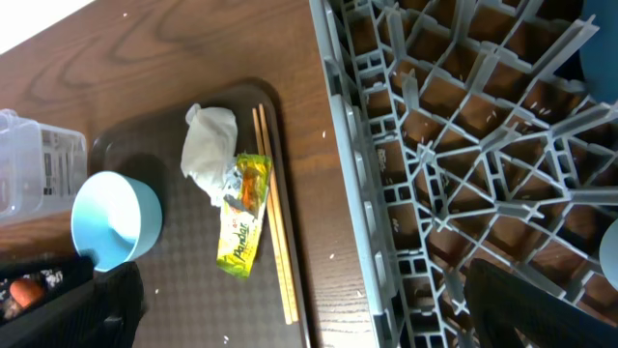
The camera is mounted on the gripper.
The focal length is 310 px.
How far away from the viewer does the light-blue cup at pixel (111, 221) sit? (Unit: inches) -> Around 16.8 in.
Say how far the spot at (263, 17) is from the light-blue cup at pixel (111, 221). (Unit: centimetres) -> Somewhere around 33.7 cm.
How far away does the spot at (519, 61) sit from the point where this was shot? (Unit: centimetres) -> 26.2 cm.
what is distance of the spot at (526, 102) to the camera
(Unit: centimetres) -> Looks like 26.8 cm.
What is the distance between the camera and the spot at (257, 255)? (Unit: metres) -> 0.353 m.
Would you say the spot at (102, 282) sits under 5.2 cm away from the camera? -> nope
